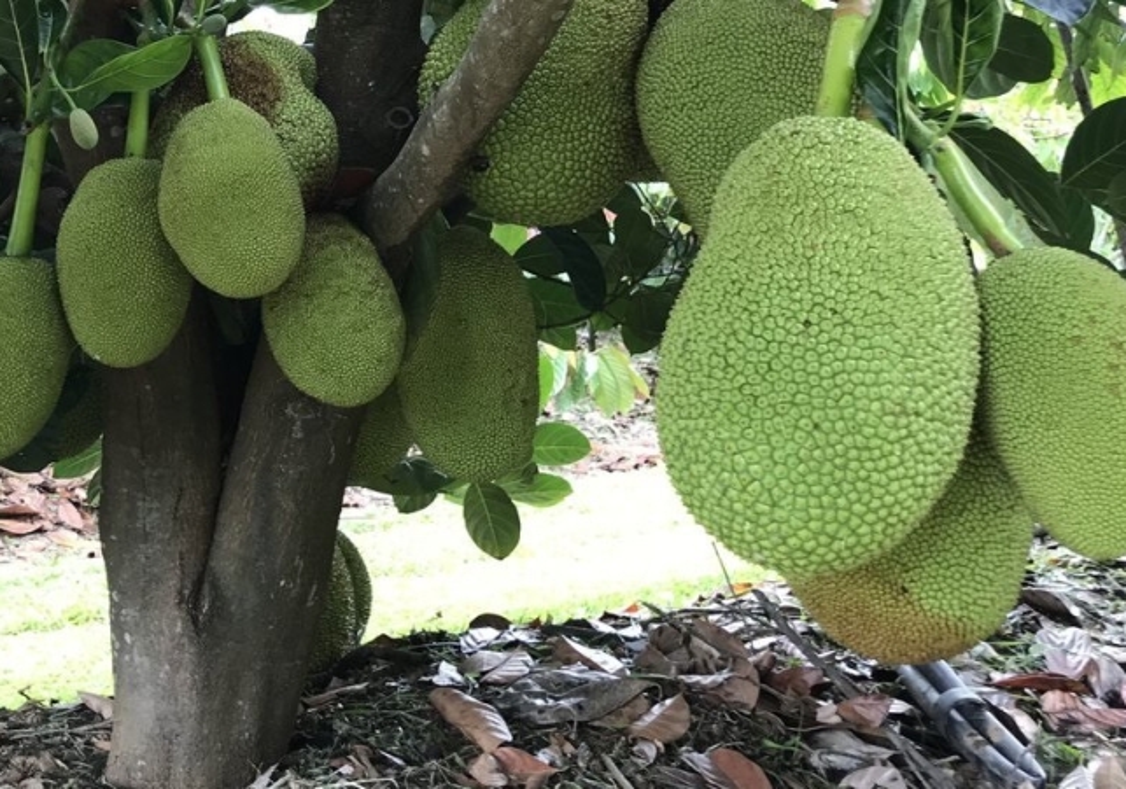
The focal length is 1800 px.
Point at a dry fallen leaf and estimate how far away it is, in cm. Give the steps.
Pixel: (471, 718)
Endpoints: (431, 691), (510, 740)
Span in the image = sqrt((510 - 431)^2 + (740 - 691)^2) = 93 px
Physical span ≈ 11.8 cm
Depth = focal length * physical span / span in the image = 1800 * 11.8 / 93 = 228.4 cm
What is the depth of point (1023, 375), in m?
1.533
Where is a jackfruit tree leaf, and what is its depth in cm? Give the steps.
Pixel: (1025, 184)
Endpoints: (967, 126), (1088, 245)
Span in the image = sqrt((1088 - 967)^2 + (245 - 126)^2) = 170 px
Physical span ≈ 17.6 cm
Depth = focal length * physical span / span in the image = 1800 * 17.6 / 170 = 186.4 cm
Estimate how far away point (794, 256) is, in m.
1.499
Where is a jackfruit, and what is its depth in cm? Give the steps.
Pixel: (820, 352)
Endpoints: (794, 572), (846, 121)
Span in the image = sqrt((846 - 794)^2 + (572 - 121)^2) = 454 px
Physical span ≈ 37.2 cm
Depth = focal length * physical span / span in the image = 1800 * 37.2 / 454 = 147.5 cm
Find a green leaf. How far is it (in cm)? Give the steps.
Pixel: (135, 70)
Endpoints: (74, 98), (190, 46)
Span in the image = sqrt((190 - 74)^2 + (98 - 46)^2) = 127 px
Physical span ≈ 12.6 cm
Depth = focal length * physical span / span in the image = 1800 * 12.6 / 127 = 178.6 cm
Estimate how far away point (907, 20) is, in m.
1.599
